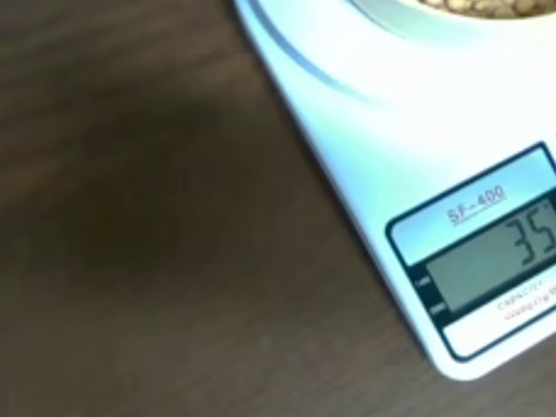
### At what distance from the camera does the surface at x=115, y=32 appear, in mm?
321 millimeters

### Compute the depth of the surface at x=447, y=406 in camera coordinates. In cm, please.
27.4 centimeters

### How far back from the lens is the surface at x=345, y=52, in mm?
276 millimeters

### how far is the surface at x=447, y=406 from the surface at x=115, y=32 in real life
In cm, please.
18.6 centimeters

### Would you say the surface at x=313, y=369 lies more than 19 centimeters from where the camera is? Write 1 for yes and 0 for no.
1

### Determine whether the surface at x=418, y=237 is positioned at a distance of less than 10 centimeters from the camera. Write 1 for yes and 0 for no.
0

